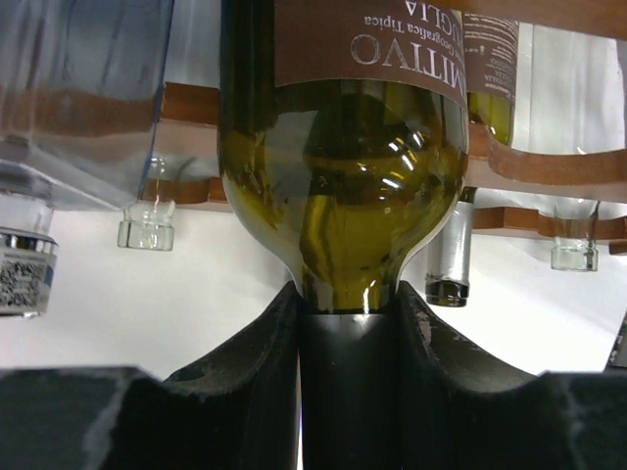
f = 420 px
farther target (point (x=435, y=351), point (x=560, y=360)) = point (x=560, y=360)
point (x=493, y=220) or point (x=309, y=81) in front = point (x=309, y=81)
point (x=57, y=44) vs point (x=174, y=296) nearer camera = point (x=57, y=44)
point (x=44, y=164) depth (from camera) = 112 mm
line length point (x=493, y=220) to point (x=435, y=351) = 234 mm
